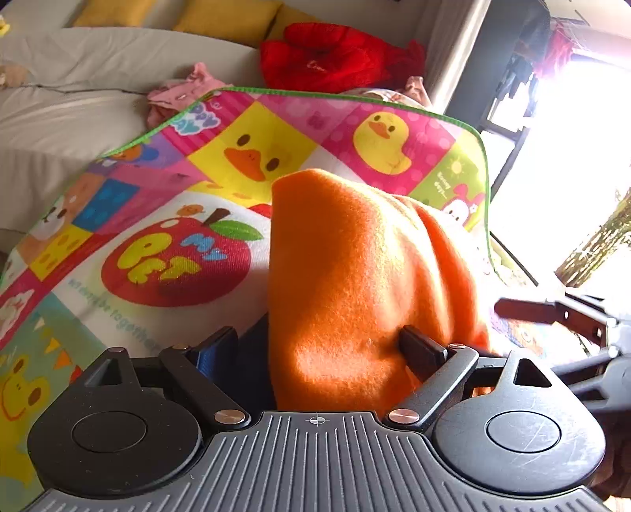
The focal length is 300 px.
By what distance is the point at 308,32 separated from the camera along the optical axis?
2.590 feet

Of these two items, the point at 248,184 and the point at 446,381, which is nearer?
the point at 446,381

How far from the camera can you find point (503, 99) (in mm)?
2117

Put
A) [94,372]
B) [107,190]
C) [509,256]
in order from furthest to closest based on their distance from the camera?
1. [509,256]
2. [107,190]
3. [94,372]

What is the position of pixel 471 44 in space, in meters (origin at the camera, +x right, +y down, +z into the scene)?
(0.526, -0.730, 0.692)

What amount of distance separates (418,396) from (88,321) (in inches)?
7.14

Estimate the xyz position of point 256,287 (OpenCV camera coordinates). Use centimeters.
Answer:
(-4.2, 1.9, 20.6)

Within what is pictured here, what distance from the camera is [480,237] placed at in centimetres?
60.4

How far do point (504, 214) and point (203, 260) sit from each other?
2.960 meters

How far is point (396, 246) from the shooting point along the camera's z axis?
0.449 feet

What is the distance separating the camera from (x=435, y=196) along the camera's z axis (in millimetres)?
532

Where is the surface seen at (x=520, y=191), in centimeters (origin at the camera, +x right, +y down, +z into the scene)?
(192.5, -65.0, 224.3)

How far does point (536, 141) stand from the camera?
2015mm

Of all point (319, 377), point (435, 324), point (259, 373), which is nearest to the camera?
point (319, 377)

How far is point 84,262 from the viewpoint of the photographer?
0.200 m

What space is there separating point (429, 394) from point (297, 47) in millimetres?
1085

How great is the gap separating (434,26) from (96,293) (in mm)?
1204

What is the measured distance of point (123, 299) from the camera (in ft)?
0.528

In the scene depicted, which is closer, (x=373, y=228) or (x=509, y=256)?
(x=373, y=228)

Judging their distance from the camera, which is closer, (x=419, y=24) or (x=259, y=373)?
(x=259, y=373)

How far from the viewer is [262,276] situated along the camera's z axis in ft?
0.714

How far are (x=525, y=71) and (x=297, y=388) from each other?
268.3 centimetres

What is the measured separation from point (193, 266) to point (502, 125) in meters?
3.287
